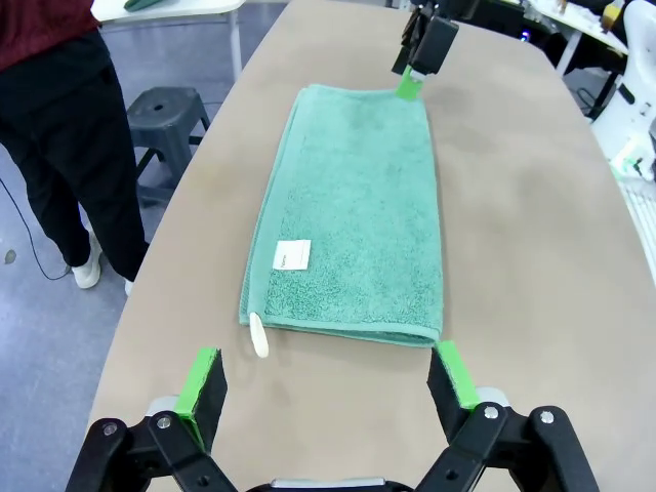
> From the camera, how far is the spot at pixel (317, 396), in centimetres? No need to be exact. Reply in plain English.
Along the camera's viewing axis, the spot at pixel (317, 396) is 27 centimetres out.
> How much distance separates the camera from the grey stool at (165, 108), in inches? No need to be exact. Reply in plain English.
From the viewpoint of this photo, the grey stool at (165, 108) is 47 inches away.
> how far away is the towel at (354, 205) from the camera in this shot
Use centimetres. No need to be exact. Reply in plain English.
Seen from the camera, the towel at (354, 205) lies at a depth of 37 centimetres.
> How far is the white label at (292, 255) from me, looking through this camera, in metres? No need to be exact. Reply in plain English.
In camera coordinates, the white label at (292, 255) has a depth of 0.33 metres.
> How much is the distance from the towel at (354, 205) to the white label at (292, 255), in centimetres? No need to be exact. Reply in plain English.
From the towel at (354, 205) to the white label at (292, 255) it is 8 centimetres.
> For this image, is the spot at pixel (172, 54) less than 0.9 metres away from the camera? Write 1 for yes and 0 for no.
0
